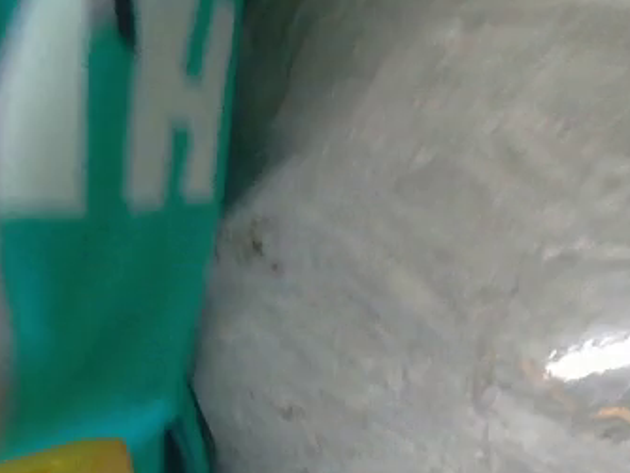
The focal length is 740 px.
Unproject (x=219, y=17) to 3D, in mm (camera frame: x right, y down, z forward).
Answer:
(-16, -38, 127)

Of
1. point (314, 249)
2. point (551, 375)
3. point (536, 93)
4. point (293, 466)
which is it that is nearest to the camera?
point (536, 93)

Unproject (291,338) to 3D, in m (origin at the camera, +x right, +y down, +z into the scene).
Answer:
(-0.005, 0.024, 0.181)

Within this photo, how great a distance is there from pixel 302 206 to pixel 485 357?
4.9 centimetres

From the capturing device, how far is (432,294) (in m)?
0.145

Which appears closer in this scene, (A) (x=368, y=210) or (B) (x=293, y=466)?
(A) (x=368, y=210)

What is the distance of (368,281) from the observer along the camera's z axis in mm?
155

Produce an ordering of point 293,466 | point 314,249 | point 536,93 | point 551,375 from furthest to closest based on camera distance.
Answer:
point 293,466
point 314,249
point 551,375
point 536,93

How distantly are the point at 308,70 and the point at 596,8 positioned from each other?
0.057 m

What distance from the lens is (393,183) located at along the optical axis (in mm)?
139

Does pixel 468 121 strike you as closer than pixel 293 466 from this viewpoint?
Yes

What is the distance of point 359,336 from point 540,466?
0.152 feet

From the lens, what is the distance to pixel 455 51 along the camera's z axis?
0.385 feet

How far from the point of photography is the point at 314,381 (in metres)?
0.183

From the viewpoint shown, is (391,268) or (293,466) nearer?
(391,268)

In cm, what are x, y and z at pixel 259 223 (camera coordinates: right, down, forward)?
(-1.2, -0.3, 16.9)

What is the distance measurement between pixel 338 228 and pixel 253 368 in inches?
2.37

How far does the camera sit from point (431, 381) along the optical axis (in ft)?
0.515

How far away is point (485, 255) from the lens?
0.132 metres

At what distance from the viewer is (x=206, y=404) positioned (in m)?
0.222

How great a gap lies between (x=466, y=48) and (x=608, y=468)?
0.272 feet

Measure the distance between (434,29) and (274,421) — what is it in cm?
12.2

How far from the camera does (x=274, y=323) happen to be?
0.598 feet
